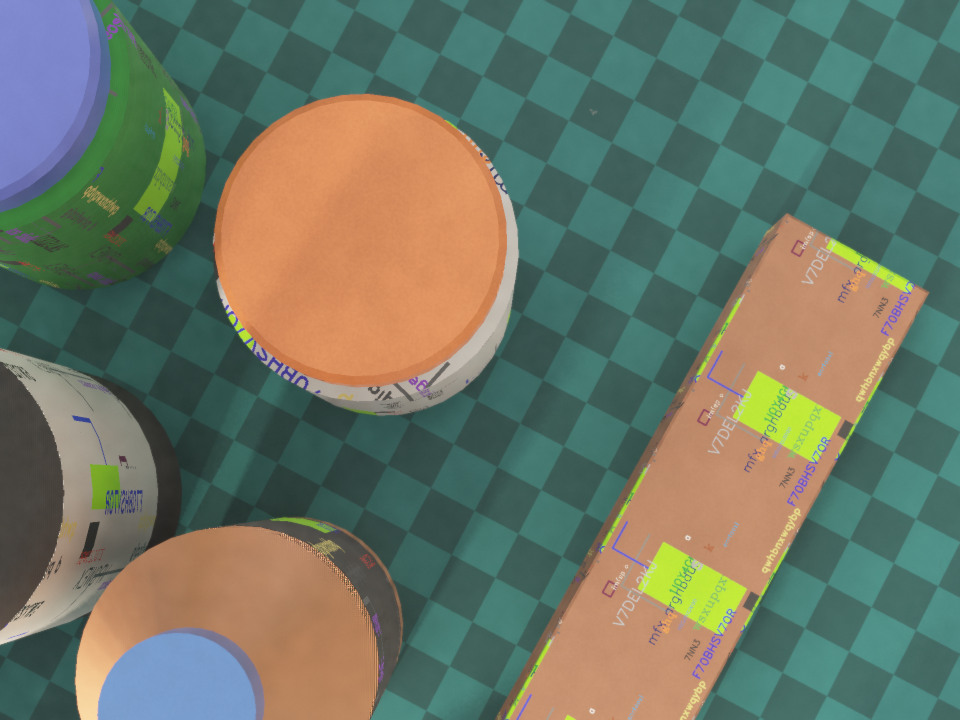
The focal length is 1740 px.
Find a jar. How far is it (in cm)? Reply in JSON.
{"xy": [367, 253], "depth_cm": 42.2}
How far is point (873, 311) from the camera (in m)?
0.498
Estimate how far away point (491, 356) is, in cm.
52.0
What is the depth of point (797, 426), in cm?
49.5
